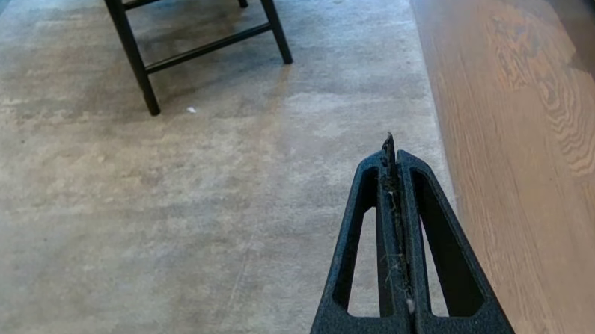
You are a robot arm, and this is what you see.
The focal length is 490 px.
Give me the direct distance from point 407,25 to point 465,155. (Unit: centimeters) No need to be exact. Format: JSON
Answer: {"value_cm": 56}
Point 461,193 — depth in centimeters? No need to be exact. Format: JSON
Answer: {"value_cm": 103}
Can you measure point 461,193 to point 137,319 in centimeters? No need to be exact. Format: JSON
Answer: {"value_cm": 72}
